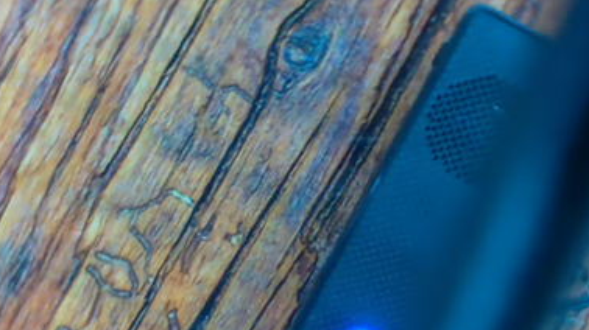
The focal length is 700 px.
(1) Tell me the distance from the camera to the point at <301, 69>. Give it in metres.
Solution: 0.331 m
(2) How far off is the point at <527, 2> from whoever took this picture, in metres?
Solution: 0.322 m
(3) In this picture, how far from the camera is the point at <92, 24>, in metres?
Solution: 0.339 m
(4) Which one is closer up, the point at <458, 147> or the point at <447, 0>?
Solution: the point at <458, 147>
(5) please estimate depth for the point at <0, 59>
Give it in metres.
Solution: 0.345 m
